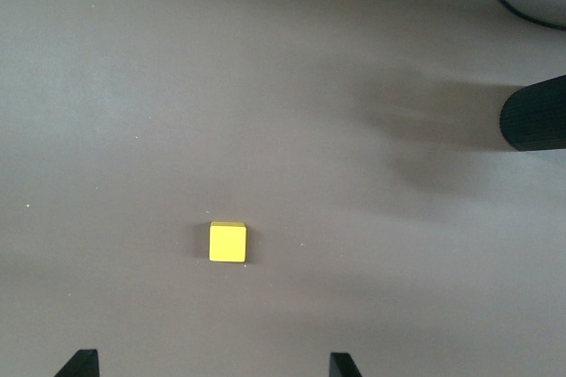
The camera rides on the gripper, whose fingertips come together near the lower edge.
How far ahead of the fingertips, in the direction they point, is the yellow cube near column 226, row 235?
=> Something like 381 millimetres.
